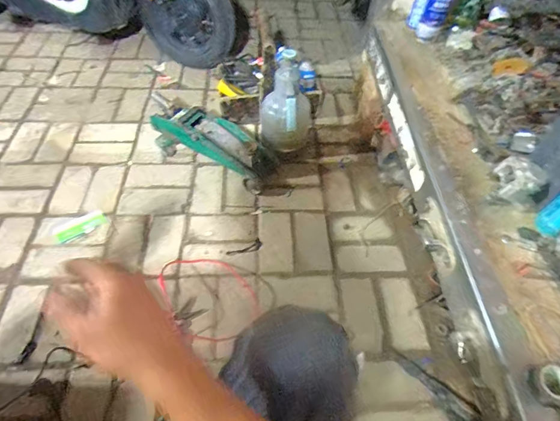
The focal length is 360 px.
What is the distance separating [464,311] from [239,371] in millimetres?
411

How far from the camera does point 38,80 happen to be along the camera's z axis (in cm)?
140.3

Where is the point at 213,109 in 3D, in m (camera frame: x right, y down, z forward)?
(-0.221, -0.334, 1.209)

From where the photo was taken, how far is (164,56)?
5.196ft

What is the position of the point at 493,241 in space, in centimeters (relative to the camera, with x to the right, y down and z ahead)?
(36.7, 5.3, 62.5)

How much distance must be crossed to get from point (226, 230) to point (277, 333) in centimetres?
61.2

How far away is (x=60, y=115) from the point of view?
4.315 ft

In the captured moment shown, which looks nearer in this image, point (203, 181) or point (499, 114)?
point (499, 114)

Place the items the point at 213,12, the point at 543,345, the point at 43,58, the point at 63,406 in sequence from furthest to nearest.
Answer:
the point at 43,58
the point at 213,12
the point at 63,406
the point at 543,345

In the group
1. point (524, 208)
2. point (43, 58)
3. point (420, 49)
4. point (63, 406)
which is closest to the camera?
point (524, 208)

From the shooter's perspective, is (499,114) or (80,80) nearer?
(499,114)

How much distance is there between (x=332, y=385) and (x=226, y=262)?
23.76 inches

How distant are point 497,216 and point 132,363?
0.642 metres

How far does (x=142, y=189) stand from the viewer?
3.549ft

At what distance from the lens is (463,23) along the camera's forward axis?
3.301ft

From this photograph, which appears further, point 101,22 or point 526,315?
point 101,22

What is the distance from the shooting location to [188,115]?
3.545ft

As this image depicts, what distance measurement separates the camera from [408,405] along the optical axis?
29.50 inches

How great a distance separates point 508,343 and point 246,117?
1003 mm

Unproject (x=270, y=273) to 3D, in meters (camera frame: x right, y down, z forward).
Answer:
(-0.024, 0.160, 0.928)

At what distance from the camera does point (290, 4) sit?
1.825 metres

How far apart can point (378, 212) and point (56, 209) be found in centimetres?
91.0

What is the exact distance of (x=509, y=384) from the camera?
507 millimetres
